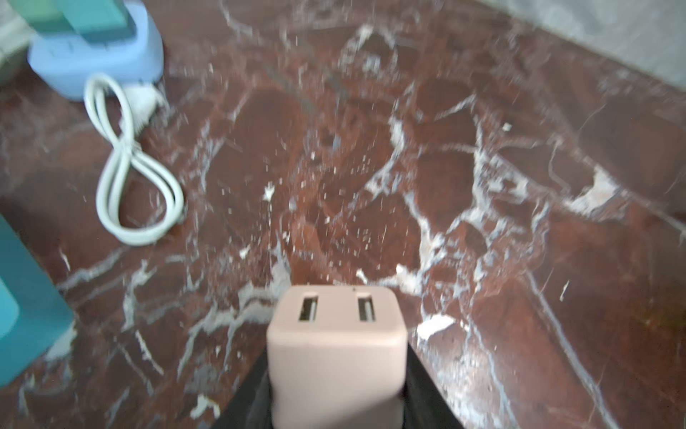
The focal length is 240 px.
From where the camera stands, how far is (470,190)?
0.214 meters

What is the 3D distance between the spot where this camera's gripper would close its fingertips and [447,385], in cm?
10.4

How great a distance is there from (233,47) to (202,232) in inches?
8.52

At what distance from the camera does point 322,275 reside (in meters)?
0.178

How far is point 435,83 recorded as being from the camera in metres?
0.269

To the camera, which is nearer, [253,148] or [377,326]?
[377,326]

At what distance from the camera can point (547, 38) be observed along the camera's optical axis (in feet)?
1.035

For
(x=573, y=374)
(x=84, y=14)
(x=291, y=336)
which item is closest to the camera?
(x=291, y=336)

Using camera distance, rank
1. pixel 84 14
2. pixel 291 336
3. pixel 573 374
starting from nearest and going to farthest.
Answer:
pixel 291 336 → pixel 573 374 → pixel 84 14

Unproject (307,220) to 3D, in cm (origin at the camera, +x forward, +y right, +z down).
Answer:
(19.5, -2.8, 0.5)

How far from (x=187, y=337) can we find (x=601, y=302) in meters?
0.295

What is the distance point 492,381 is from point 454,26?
371 mm

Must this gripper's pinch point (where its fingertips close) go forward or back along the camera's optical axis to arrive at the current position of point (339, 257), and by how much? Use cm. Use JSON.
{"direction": "forward", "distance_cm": 9.0}

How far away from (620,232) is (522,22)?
0.288 metres

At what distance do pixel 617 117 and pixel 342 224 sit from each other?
322mm

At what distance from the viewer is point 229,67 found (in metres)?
0.265

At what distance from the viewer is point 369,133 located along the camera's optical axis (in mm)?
236

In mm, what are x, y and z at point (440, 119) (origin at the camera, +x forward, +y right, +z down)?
(247, 101, -90)

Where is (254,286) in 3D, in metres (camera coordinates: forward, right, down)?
(0.173, -0.062, 0.049)

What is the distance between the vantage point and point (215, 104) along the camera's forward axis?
242 mm

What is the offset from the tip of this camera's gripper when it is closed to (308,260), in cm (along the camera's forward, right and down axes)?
(8.8, -2.4, -1.8)

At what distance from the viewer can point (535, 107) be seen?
260mm

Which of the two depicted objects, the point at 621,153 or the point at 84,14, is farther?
the point at 621,153

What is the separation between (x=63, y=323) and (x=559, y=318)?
33.5 cm

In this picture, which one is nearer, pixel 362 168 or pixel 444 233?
pixel 444 233

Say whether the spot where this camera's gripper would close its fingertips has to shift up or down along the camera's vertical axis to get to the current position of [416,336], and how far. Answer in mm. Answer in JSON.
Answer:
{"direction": "down", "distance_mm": 27}

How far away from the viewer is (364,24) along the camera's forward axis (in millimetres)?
309
